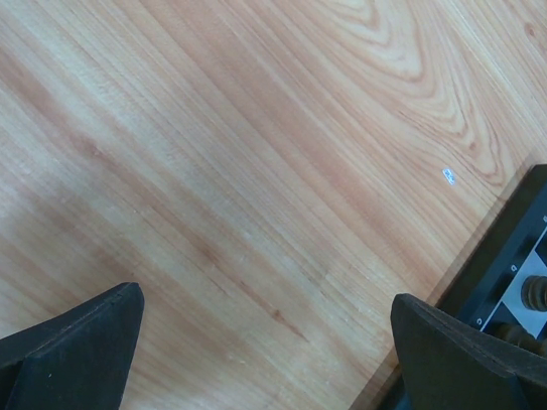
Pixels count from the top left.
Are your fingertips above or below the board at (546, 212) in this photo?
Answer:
The fingertips appear below the board at (546, 212) in the photo.
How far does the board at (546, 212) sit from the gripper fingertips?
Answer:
6.1 in away.
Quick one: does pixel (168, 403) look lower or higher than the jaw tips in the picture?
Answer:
In the picture, pixel (168, 403) appears lower than the jaw tips.
